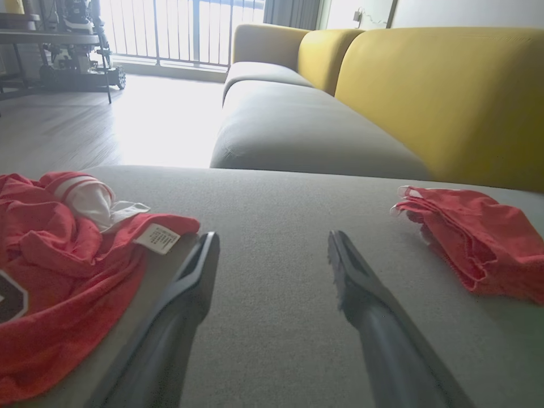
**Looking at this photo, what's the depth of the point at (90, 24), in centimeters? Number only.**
229.1

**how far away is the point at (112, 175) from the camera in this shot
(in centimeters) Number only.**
42.3

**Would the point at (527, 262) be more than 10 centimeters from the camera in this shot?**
yes

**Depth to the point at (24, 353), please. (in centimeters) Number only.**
16.7

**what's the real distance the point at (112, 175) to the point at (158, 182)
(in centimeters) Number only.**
7.8

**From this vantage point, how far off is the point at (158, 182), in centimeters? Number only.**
41.2

